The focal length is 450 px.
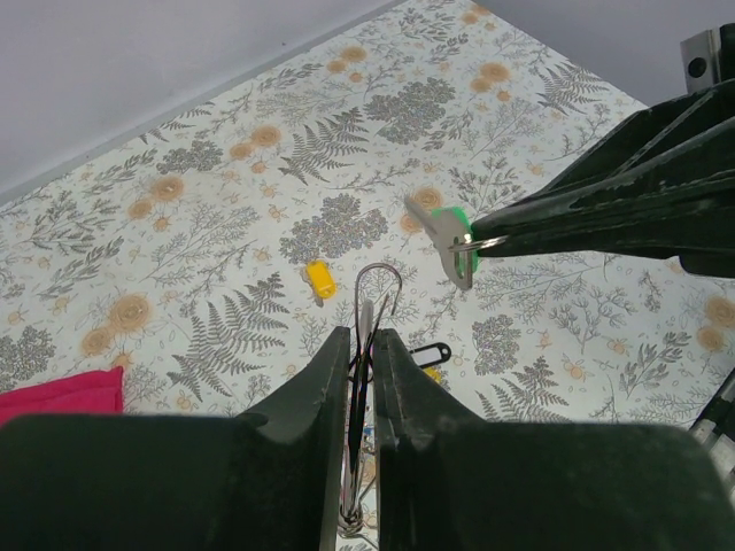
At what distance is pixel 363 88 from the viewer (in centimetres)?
65.6

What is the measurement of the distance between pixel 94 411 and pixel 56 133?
1.229 feet

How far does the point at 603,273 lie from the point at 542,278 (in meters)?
0.07

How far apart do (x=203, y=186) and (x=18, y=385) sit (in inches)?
11.42

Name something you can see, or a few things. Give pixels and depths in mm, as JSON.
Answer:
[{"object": "yellow tag", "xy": [320, 279], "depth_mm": 495}, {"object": "green-tagged key", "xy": [457, 238], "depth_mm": 132}, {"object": "black tag", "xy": [431, 352], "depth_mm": 461}]

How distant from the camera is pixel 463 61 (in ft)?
2.28

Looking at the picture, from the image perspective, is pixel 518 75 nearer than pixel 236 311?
No

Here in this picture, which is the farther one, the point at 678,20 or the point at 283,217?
the point at 678,20

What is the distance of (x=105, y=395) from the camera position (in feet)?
1.34

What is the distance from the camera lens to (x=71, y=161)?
0.58 m

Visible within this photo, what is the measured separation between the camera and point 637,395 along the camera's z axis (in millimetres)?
446

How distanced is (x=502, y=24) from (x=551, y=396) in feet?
2.06

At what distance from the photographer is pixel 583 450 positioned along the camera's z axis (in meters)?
0.03

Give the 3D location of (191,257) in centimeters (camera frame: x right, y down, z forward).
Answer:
(-20.5, -2.8, 51.0)

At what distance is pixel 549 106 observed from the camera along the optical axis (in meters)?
0.65

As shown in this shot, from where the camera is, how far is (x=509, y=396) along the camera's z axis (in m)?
0.44

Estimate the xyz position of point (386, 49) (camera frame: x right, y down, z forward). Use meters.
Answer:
(0.026, -0.367, 0.703)

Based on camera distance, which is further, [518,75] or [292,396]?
[518,75]
